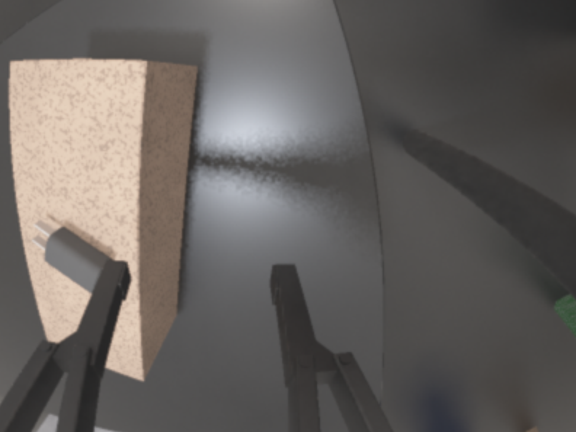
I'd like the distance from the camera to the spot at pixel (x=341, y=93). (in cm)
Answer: The depth is 21 centimetres.
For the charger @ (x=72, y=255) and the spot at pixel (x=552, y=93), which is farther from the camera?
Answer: The spot at pixel (x=552, y=93) is farther.
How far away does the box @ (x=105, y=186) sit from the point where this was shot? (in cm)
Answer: The box @ (x=105, y=186) sits about 15 centimetres away.
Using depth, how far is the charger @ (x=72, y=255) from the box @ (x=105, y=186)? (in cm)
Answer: That's roughly 4 centimetres.
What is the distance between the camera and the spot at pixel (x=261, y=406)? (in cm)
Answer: Approximately 35 centimetres.
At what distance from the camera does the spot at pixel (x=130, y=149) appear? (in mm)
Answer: It's 140 millimetres away.
